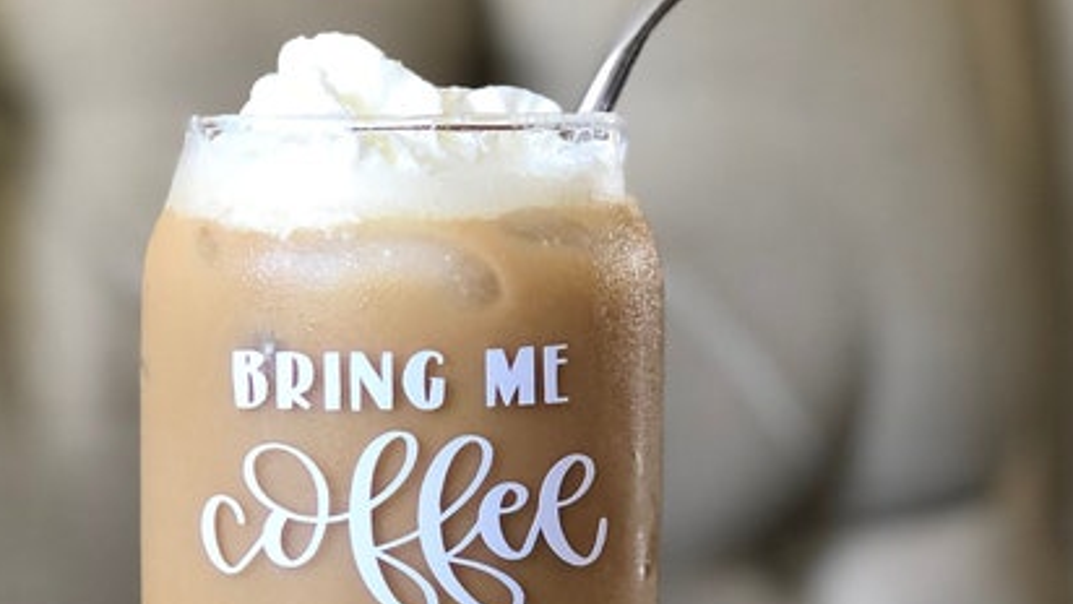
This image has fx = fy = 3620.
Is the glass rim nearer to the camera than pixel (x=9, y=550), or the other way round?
The glass rim.

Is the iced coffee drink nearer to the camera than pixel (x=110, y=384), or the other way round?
The iced coffee drink.

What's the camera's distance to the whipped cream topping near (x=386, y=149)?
51.7 cm.

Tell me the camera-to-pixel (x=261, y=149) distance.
52.5 cm.

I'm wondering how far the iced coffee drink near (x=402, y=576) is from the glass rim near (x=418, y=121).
6.5 cm.

